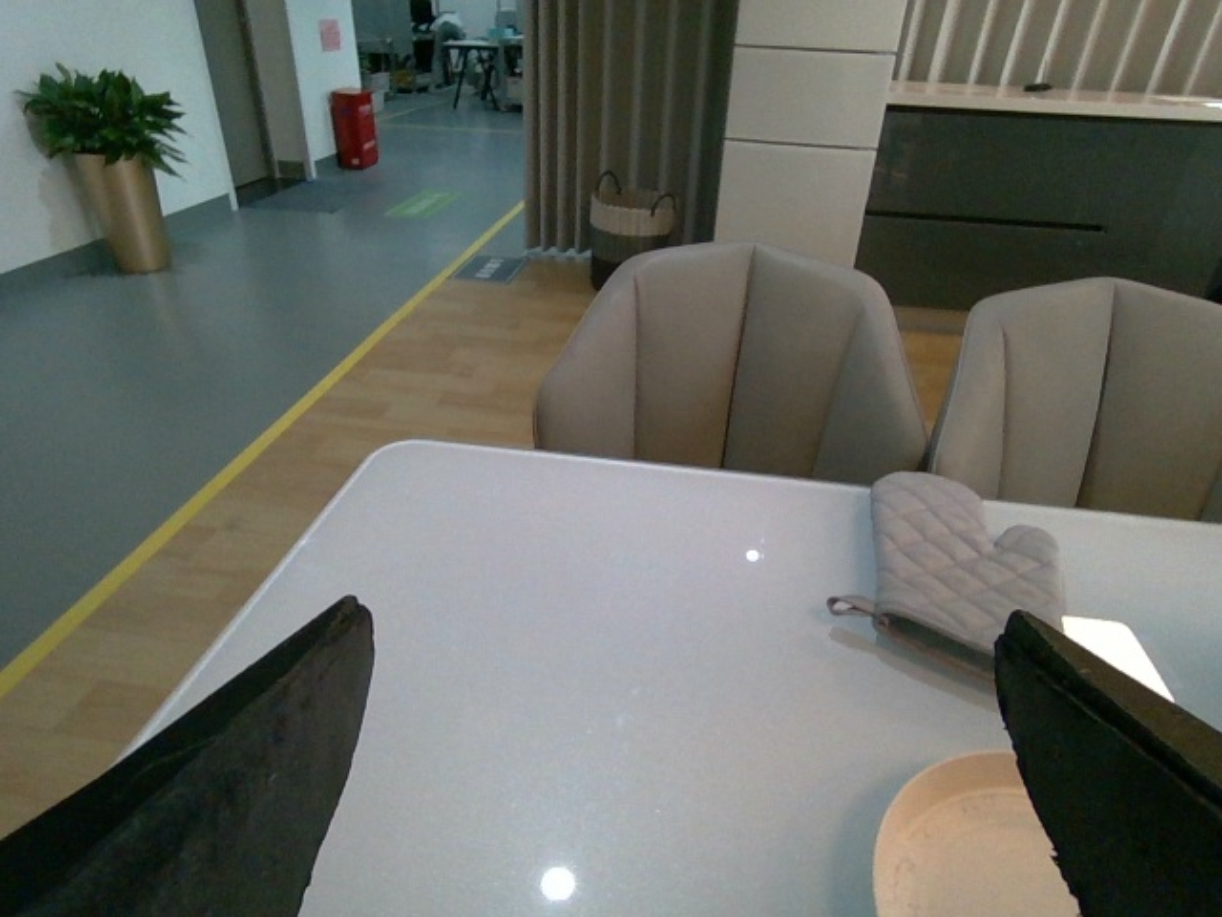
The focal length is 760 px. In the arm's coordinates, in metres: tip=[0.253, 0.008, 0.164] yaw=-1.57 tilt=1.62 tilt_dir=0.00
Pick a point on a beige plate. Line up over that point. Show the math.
Beige plate: at (955, 841)
Spot straight below the gripper: below the picture
Gap right in the picture ~ 0.209 m
Gap up in the picture ~ 0.215 m
Picture right, in the arm's axes = (cos(yaw), sin(yaw)) = (cos(-1.57), sin(-1.57)) = (0.001, -1.000)
Picture up, in the arm's axes = (-sin(yaw), cos(yaw)) = (1.000, 0.001)
Move = gap right * picture right + gap up * picture up = 0.209 * (0.001, -1.000) + 0.215 * (1.000, 0.001) = (0.215, -0.209) m
New position = tip + move = (0.253, 0.008) + (0.215, -0.209) = (0.468, -0.201) m
Distance to move = sqrt(0.215**2 + (-0.209)**2) = 0.300 m
Already lined up (within 0.02 m)? 0.300 >= 0.02, so no
